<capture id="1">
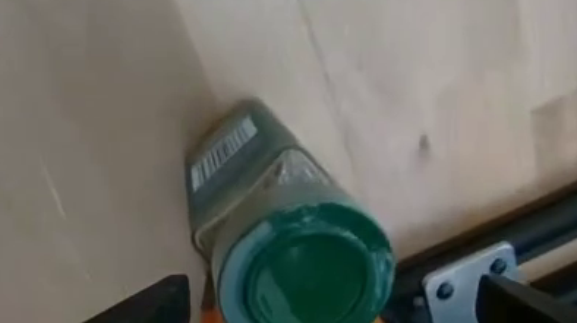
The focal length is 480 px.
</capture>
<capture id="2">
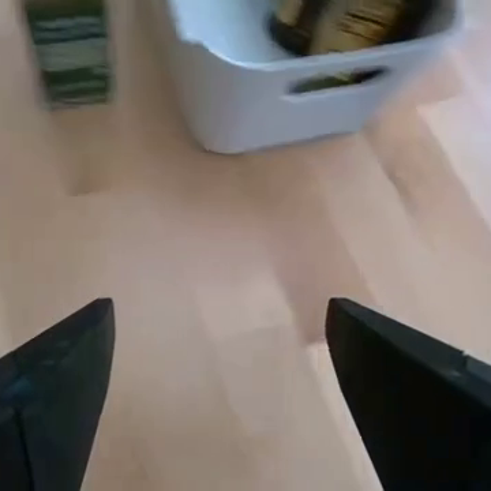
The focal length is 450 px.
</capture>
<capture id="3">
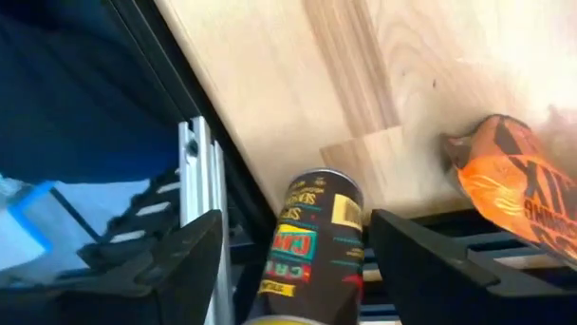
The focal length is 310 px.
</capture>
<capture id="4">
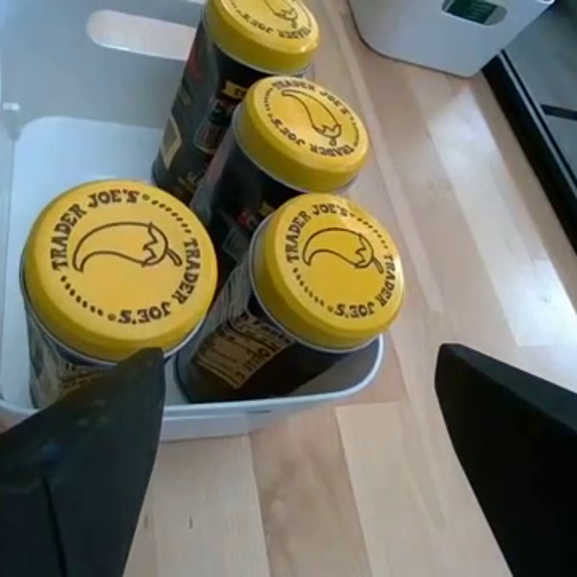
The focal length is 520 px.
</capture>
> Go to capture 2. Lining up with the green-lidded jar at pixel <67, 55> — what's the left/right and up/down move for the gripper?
Left 7.2 cm; up 6.7 cm
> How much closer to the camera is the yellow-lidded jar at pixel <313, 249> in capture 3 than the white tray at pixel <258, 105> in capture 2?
7.7 cm
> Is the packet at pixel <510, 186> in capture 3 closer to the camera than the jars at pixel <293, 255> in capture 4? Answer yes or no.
Yes
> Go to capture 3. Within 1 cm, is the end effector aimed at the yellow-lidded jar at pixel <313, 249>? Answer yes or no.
No
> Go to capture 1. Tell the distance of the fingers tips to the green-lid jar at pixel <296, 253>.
1.5 cm
